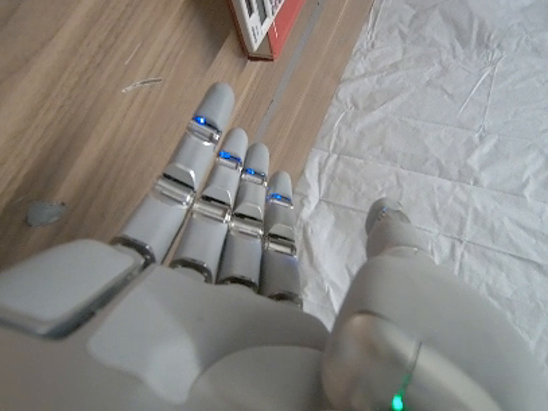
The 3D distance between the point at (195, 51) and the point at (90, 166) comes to 127 millimetres.
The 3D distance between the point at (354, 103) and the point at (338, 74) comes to 73 millimetres.
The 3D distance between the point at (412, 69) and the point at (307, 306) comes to 576 millimetres.
